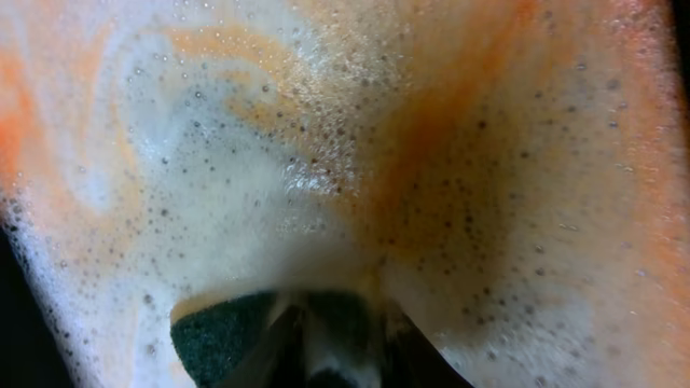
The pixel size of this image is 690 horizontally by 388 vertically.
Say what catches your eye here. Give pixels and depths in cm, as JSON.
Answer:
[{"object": "dark green sponge", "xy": [216, 336], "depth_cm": 9.3}]

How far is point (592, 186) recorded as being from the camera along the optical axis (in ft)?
0.252

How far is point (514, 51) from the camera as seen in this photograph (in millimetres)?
75

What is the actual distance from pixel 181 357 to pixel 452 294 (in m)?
0.075

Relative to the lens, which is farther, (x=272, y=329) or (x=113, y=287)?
(x=113, y=287)

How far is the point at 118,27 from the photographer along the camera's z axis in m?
0.084

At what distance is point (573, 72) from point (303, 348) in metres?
0.091

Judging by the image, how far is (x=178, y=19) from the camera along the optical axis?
82 mm

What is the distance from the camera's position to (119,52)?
0.279ft

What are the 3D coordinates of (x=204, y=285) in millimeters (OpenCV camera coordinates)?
(-36, 24, 92)

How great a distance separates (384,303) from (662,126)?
7.2cm

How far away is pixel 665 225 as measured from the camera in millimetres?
76

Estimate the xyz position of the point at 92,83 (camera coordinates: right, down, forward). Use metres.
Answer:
(-0.063, -0.027, 0.087)

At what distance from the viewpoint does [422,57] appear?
77 millimetres

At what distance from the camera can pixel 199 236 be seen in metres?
0.090

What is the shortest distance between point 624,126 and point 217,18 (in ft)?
0.308
